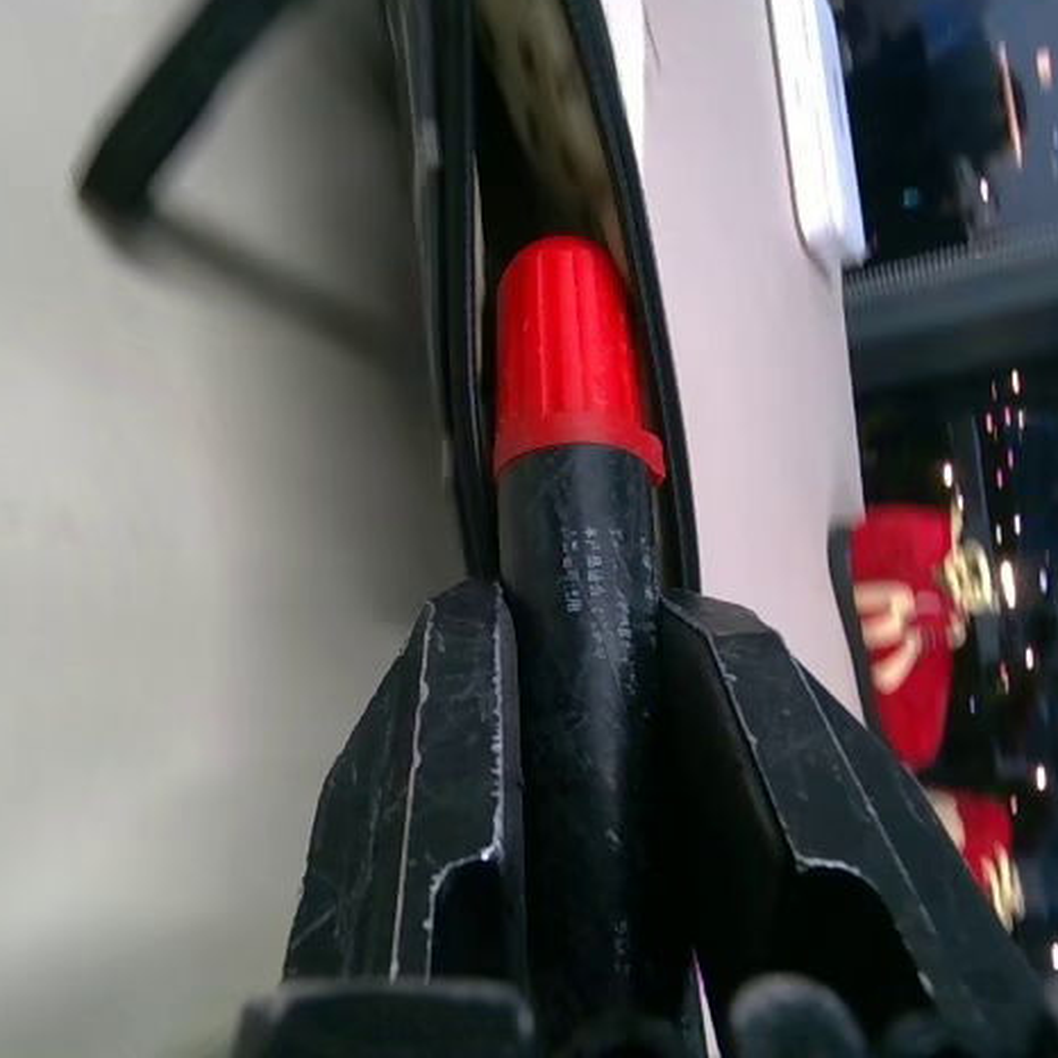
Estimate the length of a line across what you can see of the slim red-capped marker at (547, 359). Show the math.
True size ≈ 1.7 cm
Edge pixels: (498, 358), (637, 362)
Size in pixels = sqrt((637 - 498)^2 + (362 - 358)^2) = 139 px
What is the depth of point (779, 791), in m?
0.06
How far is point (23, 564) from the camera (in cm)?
11.6
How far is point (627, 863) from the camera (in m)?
0.07
